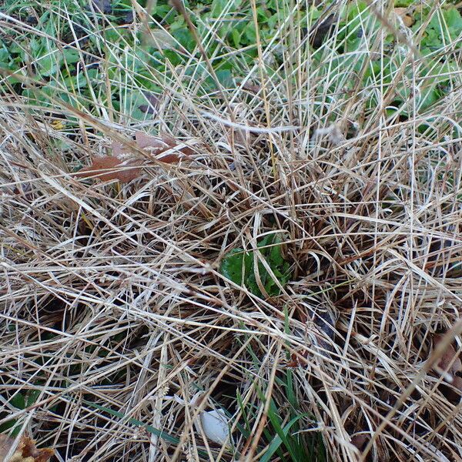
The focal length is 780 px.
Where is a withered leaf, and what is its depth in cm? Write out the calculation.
Pixel: (133, 164)
Edges: (76, 175), (189, 147)
Span in the image = sqrt((189 - 76)^2 + (175 - 147)^2) = 116 px
Real span: about 9.8 cm
Distance = focal length * real span / span in the image = 780 * 9.8 / 116 = 65.9 cm
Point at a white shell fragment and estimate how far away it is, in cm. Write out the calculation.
Pixel: (215, 426)
Edges: (206, 410), (225, 443)
Span in the image = sqrt((225 - 206)^2 + (443 - 410)^2) = 38 px
Real span: about 2.9 cm
Distance = focal length * real span / span in the image = 780 * 2.9 / 38 = 59.5 cm
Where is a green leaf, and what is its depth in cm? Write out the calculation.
Pixel: (248, 266)
Edges: (219, 269), (288, 265)
Span in the image = sqrt((288 - 219)^2 + (269 - 265)^2) = 69 px
Real span: about 5.7 cm
Distance = focal length * real span / span in the image = 780 * 5.7 / 69 = 64.4 cm
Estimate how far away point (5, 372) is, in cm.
62.3
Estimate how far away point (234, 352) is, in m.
0.64
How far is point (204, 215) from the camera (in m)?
0.68
